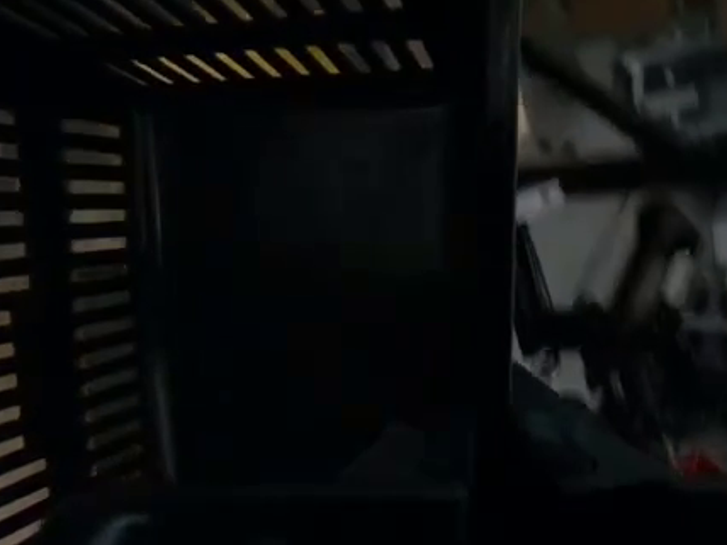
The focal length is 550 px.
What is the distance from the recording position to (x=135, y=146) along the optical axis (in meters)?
0.284

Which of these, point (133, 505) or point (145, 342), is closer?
point (133, 505)

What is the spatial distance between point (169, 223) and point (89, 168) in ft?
0.139

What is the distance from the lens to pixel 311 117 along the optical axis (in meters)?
0.260

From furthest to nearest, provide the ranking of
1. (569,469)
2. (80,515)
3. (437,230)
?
(437,230)
(569,469)
(80,515)

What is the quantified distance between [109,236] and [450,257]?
165 millimetres

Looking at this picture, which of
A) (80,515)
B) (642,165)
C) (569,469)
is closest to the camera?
(80,515)

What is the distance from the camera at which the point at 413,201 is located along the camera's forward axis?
9.88 inches

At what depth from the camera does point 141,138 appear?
283mm

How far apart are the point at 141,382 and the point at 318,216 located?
12.4 cm

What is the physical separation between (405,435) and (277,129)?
219 millimetres

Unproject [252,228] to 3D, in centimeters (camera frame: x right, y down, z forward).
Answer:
(-5.2, -2.1, 27.4)

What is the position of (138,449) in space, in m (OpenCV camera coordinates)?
(-0.111, 0.088, 0.285)

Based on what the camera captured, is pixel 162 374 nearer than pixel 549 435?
No

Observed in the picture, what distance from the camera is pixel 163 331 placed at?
29.0 cm

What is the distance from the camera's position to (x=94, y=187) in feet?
0.912

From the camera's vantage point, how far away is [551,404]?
0.076 m

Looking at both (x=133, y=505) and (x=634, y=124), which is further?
(x=634, y=124)

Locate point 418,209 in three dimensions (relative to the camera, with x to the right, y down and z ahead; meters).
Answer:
(0.026, -0.029, 0.251)

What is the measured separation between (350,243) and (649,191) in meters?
0.452

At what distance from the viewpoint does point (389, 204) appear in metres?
0.254

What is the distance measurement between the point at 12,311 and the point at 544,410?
24.1 cm

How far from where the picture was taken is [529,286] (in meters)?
0.772
